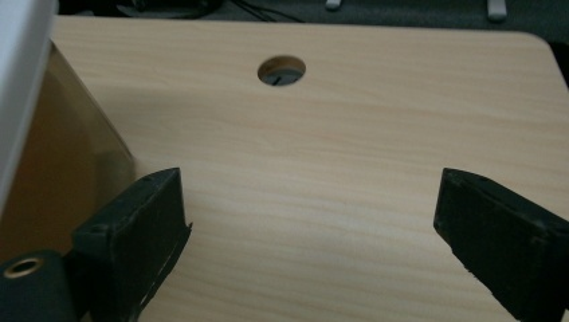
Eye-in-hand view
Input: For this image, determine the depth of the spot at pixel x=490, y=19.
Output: 133.1 cm
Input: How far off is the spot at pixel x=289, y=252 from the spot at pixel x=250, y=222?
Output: 3.6 cm
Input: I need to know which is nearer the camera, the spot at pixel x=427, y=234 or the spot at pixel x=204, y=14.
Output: the spot at pixel x=427, y=234
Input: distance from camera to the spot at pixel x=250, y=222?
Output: 20.8 cm
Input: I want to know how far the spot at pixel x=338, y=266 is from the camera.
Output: 18.5 cm
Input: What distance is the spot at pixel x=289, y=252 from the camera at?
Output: 19.3 cm
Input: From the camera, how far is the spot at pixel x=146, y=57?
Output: 33.9 cm
